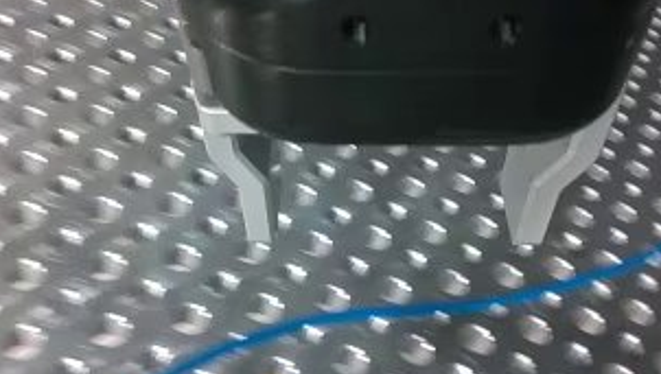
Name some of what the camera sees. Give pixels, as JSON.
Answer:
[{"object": "thin blue cable", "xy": [489, 302]}]

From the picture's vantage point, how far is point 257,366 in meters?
0.173

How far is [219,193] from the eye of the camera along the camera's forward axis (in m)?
0.209

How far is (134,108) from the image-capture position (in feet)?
0.740

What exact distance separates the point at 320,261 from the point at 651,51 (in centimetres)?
22.3

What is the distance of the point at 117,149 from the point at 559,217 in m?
0.152

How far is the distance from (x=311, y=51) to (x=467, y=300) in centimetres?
13.9

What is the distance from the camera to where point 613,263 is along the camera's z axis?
0.225 meters

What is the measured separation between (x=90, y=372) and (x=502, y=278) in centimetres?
12.3

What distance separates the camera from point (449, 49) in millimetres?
79

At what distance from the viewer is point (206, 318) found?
7.06 inches

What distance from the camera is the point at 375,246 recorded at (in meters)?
0.208

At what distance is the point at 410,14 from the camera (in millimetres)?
75

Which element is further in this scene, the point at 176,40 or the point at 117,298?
the point at 176,40

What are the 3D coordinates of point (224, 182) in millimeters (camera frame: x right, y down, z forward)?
(-34, -1, 212)

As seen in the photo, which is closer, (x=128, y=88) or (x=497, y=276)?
(x=497, y=276)

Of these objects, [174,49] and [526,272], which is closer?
[526,272]

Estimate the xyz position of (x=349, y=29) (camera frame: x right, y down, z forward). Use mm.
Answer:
(2, -18, 77)
